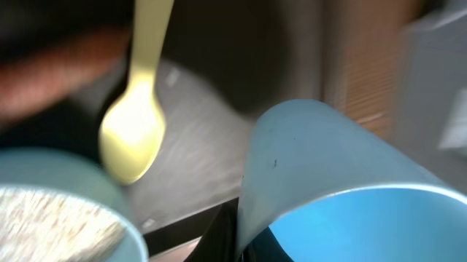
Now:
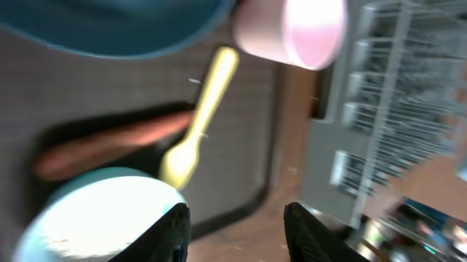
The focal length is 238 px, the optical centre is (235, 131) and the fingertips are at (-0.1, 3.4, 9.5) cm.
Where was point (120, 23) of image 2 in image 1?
out of view
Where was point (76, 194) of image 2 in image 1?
out of view
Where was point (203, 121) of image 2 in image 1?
[158, 44]
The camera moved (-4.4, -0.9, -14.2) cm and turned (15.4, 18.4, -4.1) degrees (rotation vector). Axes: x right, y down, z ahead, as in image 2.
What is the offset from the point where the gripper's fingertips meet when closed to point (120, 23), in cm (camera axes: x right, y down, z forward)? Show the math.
Same point in image 1: out of view, so can't triangulate
Depth ≈ 18.0 cm
Right of the camera ≈ -8.8 cm
Down from the camera ≈ -8.3 cm
From the fingertips = (right, down, depth) - fingertips = (-8.8, -8.3, 18.0) - (-0.1, 3.4, 9.5) = (-8.7, -11.7, 8.5) cm
Would the fingertips close on that exact spot? no
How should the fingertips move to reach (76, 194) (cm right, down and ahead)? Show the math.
Same point in image 1: out of view, so can't triangulate
Depth ≈ 16.5 cm
Right of the camera ≈ -11.2 cm
Down from the camera ≈ 4.5 cm
From the fingertips = (right, down, depth) - fingertips = (-11.2, 4.5, 16.5) - (-0.1, 3.4, 9.5) = (-11.1, 1.1, 7.0) cm
Would the fingertips close on that exact spot? no
